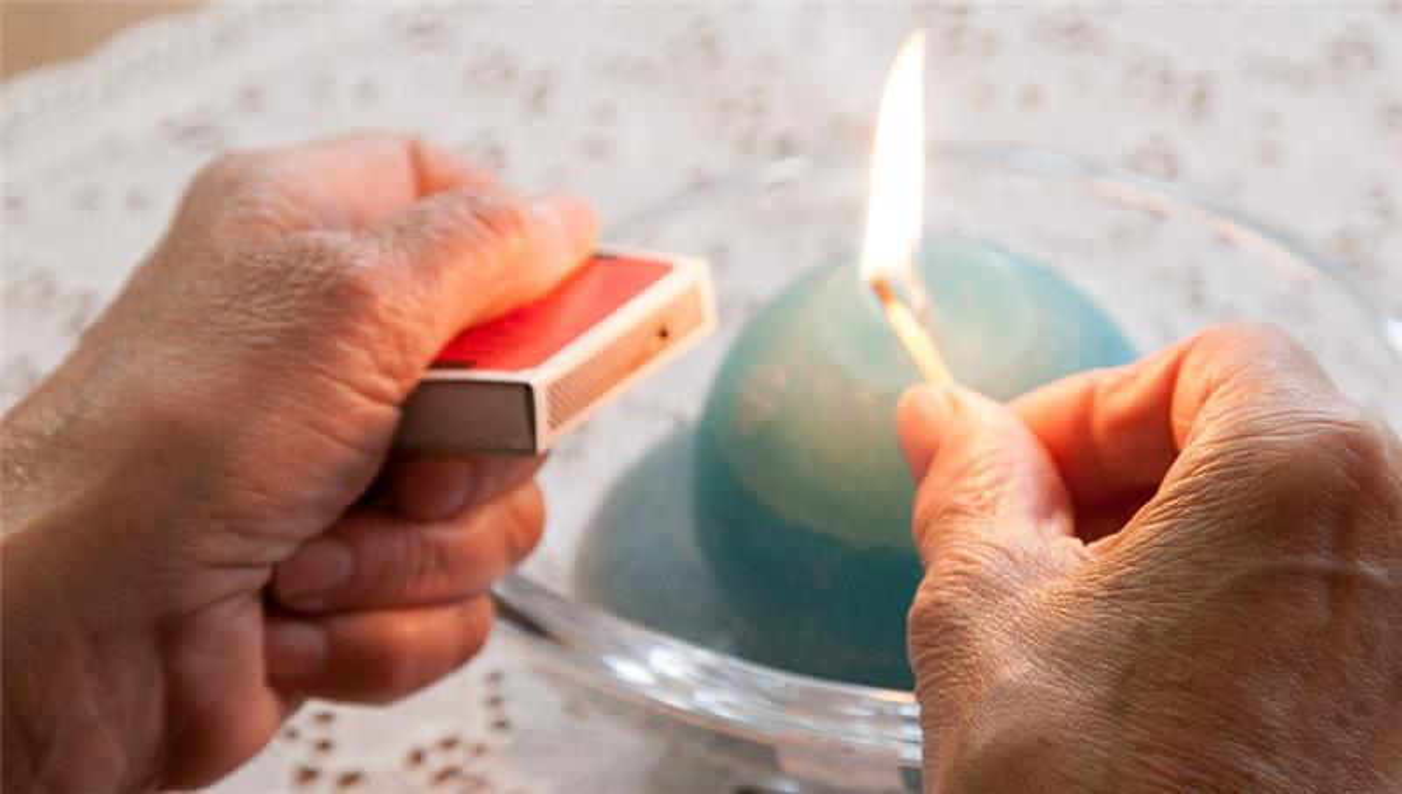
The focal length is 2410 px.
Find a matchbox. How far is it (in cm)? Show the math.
Position in the image: (559, 356)
Endpoints: (398, 444), (707, 272)
Apparent size = √((707 - 398)² + (444 - 272)²) = 354 px
Physical size ≈ 5.7 cm
Depth = focal length × physical size / apparent size = 2410 × 5.7 / 354 = 38.8 cm
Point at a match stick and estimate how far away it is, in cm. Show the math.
Position in the image: (912, 335)
Endpoints: (873, 279), (945, 382)
Apparent size = √((945 - 873)² + (382 - 279)²) = 126 px
Physical size ≈ 2.1 cm
Depth = focal length × physical size / apparent size = 2410 × 2.1 / 126 = 40.2 cm
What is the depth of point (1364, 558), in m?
0.309
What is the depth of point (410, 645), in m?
0.424
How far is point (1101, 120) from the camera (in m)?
0.557
